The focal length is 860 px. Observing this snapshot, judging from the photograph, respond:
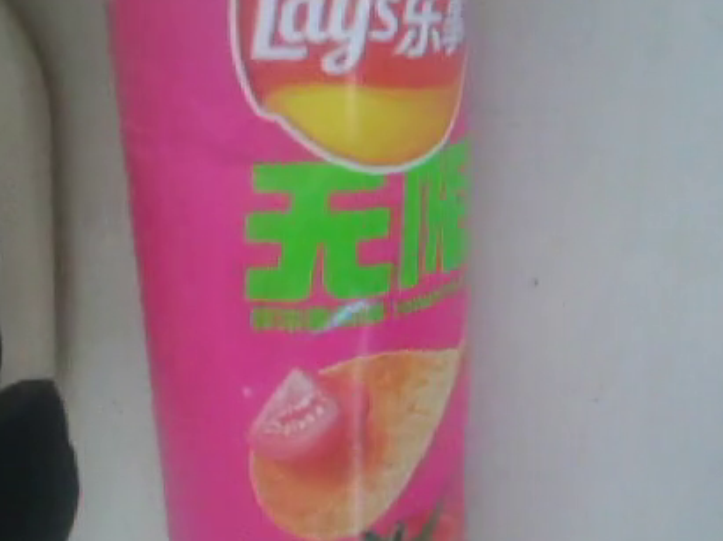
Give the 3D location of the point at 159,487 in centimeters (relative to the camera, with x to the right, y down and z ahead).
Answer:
(-6.4, 6.9, 27.9)

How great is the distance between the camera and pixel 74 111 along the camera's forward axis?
0.828 feet

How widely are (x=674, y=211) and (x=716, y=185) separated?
0.035ft

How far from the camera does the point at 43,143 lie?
226 millimetres

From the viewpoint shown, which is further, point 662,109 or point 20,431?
point 662,109

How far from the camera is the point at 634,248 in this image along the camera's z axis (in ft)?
0.66

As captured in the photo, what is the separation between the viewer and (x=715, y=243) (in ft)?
0.64

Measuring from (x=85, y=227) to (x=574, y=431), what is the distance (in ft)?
0.50

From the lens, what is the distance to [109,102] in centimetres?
24.8

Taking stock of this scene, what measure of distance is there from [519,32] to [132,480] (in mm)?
183

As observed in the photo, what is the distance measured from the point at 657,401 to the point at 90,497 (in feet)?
0.61

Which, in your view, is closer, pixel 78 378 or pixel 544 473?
pixel 544 473

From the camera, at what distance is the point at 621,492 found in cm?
21.7

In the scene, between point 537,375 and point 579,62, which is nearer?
point 579,62

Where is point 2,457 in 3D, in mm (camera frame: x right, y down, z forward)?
(-42, 22, 106)

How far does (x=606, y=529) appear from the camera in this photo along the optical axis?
0.22 meters

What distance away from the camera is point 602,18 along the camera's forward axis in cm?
19.1

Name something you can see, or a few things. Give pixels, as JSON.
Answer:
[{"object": "pink canister", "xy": [301, 332]}]
